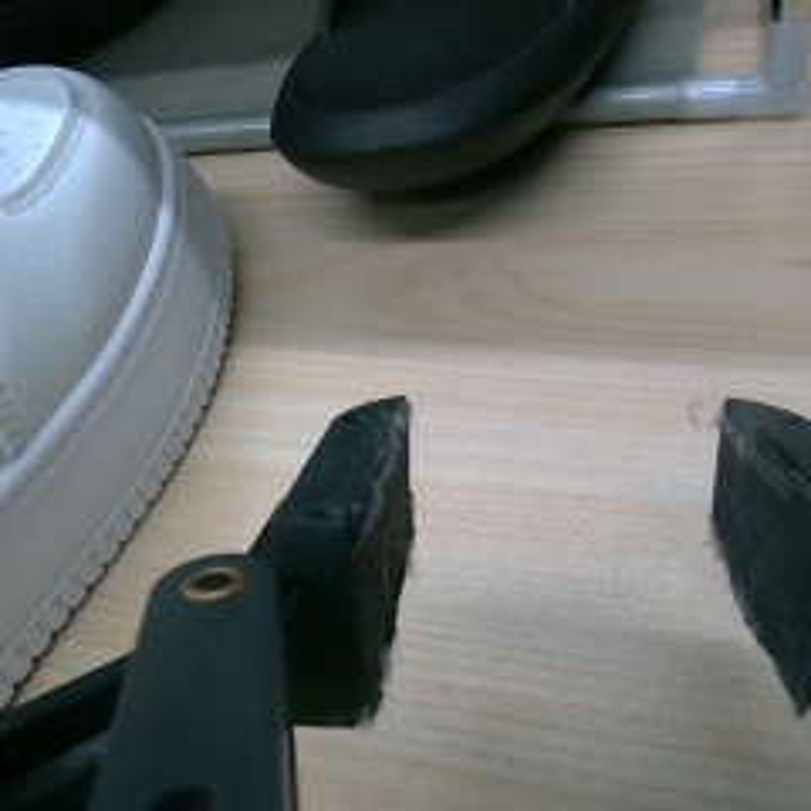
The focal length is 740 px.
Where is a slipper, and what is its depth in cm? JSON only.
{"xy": [427, 82], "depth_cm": 18.3}
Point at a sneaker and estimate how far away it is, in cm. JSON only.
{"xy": [8, 258], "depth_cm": 14.1}
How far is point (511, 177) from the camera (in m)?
0.220
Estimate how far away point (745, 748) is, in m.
0.107
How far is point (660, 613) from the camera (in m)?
0.123
